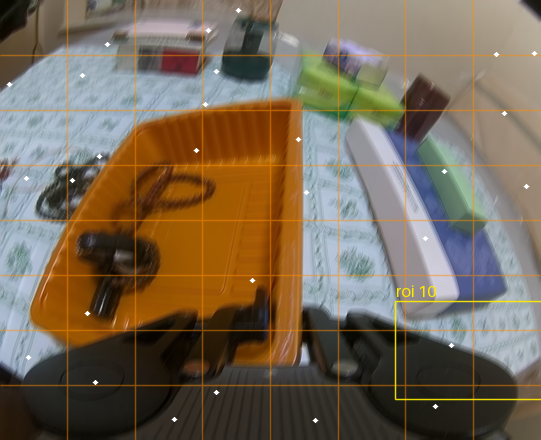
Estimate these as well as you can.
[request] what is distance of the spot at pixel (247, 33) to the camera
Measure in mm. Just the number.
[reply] 425
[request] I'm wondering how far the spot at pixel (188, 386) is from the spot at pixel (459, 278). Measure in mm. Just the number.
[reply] 336
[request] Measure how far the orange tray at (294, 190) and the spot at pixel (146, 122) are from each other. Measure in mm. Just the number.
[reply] 237
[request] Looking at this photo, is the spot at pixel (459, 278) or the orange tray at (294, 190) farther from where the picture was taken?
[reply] spot at pixel (459, 278)
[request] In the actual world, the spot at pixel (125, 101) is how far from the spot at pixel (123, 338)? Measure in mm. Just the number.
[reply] 462
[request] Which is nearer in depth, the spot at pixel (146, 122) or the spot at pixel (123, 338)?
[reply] spot at pixel (123, 338)
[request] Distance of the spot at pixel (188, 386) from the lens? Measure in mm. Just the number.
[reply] 48
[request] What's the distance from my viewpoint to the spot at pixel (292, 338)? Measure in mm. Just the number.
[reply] 92
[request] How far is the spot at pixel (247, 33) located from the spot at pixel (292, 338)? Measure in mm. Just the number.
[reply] 588
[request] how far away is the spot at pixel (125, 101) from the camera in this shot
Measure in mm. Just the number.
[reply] 362
